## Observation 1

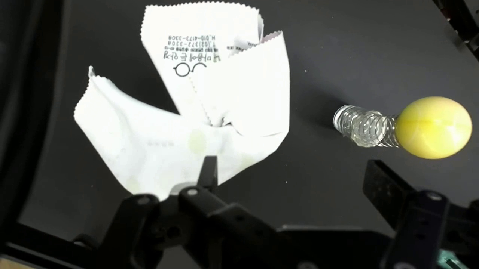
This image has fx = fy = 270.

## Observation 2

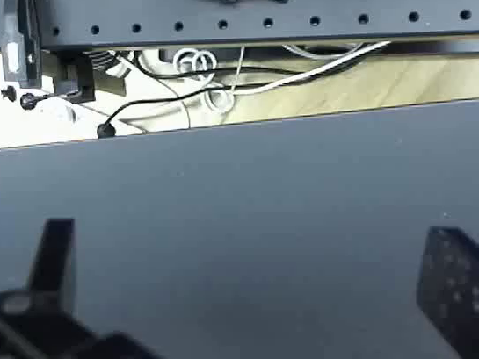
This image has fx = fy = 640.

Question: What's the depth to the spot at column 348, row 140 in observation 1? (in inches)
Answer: 19.1 inches.

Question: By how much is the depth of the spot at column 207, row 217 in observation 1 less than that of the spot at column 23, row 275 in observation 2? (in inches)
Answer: 15.6 inches.

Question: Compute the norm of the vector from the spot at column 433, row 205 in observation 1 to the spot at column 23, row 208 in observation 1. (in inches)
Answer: 21.4 inches.

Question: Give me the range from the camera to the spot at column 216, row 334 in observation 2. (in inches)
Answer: 18.9 inches.

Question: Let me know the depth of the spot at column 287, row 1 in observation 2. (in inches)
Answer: 17.5 inches.

